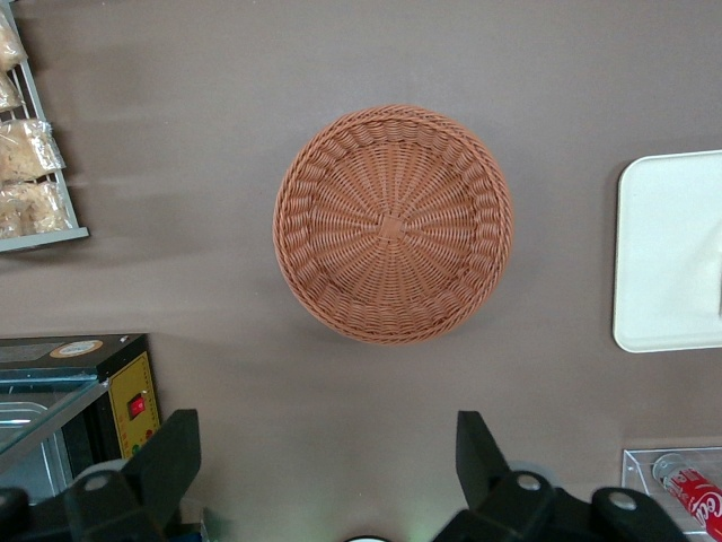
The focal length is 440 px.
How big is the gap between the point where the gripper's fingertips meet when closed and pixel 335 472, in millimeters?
574

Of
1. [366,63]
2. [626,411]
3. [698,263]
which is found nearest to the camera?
[366,63]

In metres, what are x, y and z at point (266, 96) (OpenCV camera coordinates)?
(-0.125, -0.232, 0.561)

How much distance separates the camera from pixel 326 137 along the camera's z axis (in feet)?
1.686

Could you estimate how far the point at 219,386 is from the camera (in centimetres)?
65.5

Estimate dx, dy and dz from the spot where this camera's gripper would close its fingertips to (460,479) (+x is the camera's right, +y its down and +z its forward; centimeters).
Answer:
(4.3, 1.3, -2.3)

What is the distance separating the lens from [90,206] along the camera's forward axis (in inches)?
23.69

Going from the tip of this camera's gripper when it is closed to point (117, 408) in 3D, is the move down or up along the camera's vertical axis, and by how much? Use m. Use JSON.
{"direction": "down", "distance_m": 0.114}

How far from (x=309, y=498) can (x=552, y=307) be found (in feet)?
1.549

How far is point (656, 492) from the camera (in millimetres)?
656

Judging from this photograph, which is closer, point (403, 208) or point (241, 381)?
point (403, 208)

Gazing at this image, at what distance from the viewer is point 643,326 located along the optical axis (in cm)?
60.5

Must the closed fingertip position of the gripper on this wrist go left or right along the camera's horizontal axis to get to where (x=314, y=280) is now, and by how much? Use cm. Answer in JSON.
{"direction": "left", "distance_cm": 5.4}

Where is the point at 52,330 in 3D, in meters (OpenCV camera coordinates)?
(-0.462, 0.079, 0.644)

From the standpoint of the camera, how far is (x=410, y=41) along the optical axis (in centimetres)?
54.1

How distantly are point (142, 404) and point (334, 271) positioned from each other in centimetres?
32.8

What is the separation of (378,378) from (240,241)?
0.278m

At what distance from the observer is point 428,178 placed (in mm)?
563

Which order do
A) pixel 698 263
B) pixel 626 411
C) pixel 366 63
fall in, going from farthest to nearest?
pixel 626 411 → pixel 698 263 → pixel 366 63

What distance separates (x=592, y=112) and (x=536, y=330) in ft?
0.966

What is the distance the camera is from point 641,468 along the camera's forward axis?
0.650m

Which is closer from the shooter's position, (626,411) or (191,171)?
(191,171)

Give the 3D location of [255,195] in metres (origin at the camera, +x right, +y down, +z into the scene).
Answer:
(-0.146, -0.109, 0.590)

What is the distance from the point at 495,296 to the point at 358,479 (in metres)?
0.353

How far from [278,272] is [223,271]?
7.7cm

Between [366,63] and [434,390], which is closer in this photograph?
[366,63]

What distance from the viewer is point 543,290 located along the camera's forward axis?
60.3cm
